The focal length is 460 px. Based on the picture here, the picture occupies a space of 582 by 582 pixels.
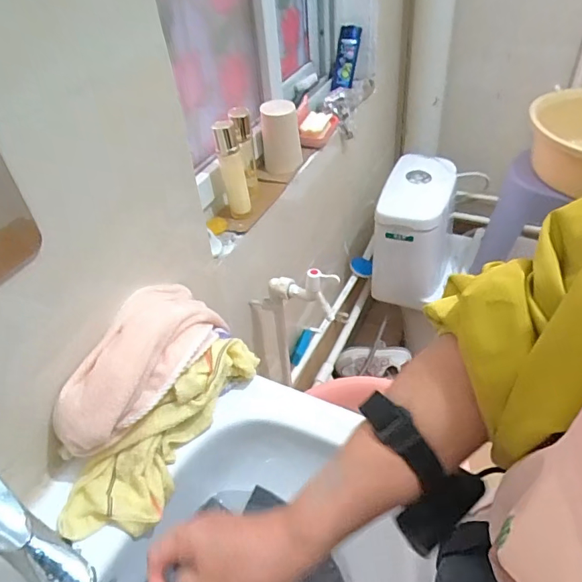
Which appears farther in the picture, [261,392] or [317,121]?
[317,121]

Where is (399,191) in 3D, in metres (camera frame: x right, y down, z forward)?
(0.297, -0.273, 1.274)

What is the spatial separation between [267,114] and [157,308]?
53.9 cm

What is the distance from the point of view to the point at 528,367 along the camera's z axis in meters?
0.261

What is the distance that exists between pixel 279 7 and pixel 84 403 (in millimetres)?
969

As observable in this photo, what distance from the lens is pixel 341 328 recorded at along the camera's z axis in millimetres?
1464

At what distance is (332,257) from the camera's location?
5.234 ft

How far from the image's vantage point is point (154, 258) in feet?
3.035

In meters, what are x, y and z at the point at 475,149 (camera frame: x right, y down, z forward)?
(0.653, -0.501, 1.641)

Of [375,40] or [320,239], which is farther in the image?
[320,239]

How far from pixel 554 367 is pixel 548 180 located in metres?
1.064

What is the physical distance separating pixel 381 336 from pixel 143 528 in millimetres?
1203

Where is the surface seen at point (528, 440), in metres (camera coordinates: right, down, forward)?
(0.139, 0.087, 0.272)

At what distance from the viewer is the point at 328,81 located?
4.159 feet

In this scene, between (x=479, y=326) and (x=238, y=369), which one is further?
(x=238, y=369)

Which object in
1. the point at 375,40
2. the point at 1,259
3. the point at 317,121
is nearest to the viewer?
the point at 1,259

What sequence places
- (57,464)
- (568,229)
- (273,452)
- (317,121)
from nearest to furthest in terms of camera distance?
(568,229) → (57,464) → (273,452) → (317,121)

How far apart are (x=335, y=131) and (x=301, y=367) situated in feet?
1.909

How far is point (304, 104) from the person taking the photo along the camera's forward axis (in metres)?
1.137

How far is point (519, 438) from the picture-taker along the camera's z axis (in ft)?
0.914

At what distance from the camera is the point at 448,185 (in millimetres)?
1290

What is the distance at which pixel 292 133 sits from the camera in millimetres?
955

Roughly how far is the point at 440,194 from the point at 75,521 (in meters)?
1.128
